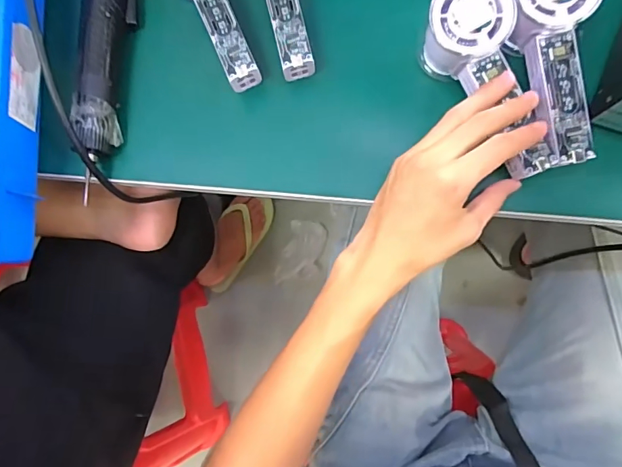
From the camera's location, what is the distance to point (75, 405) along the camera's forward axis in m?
0.448

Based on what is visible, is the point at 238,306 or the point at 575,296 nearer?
the point at 575,296

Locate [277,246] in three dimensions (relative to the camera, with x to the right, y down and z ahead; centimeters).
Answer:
(-8.9, 3.6, 115.1)

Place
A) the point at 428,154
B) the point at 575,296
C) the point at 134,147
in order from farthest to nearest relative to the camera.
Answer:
1. the point at 575,296
2. the point at 134,147
3. the point at 428,154

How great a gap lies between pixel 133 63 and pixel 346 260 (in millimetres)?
261

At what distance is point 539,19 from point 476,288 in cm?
84.9

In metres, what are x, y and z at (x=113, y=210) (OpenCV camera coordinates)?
(-0.238, -0.026, 0.527)

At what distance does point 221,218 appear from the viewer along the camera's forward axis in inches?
44.64

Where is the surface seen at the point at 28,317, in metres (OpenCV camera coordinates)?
(-0.336, 0.101, 0.509)

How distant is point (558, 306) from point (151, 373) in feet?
1.622

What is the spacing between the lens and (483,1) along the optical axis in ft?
1.078

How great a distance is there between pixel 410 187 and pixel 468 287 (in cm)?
86.5

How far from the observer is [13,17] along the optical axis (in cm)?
36.2

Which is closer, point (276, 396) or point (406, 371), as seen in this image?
point (276, 396)

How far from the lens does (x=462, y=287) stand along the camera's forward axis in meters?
1.113

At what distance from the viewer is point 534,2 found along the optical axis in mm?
331

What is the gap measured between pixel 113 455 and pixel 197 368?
1.581 feet

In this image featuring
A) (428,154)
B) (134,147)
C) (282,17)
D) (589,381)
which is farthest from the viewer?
(589,381)

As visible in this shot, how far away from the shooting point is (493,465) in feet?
1.531

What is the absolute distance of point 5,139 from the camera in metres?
0.341

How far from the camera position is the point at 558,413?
1.604 feet

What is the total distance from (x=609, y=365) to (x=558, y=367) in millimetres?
47

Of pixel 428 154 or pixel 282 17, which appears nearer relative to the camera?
pixel 428 154
